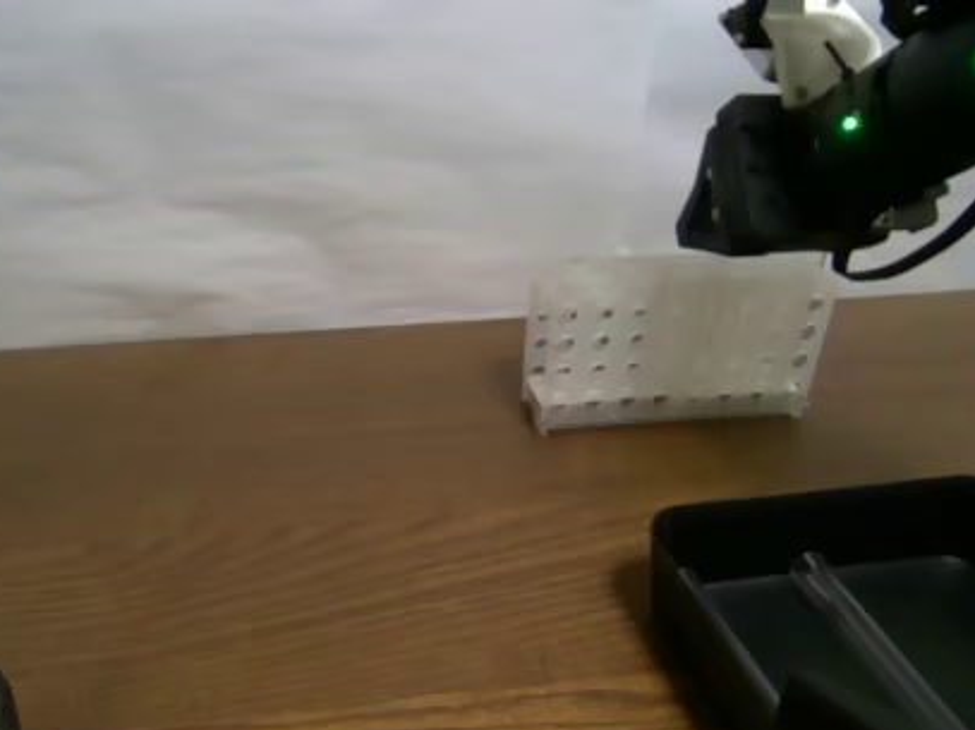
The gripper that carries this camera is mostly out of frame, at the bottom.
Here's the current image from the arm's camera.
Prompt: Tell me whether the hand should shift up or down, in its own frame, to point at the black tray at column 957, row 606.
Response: Down

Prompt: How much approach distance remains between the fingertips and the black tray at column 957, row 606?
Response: 22.3 cm

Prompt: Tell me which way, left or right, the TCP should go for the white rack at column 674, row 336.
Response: Right

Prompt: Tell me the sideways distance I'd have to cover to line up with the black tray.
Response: 24.4 cm to the right

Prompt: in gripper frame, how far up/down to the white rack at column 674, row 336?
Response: 8.6 cm down

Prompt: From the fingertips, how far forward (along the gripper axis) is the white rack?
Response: 39.2 cm

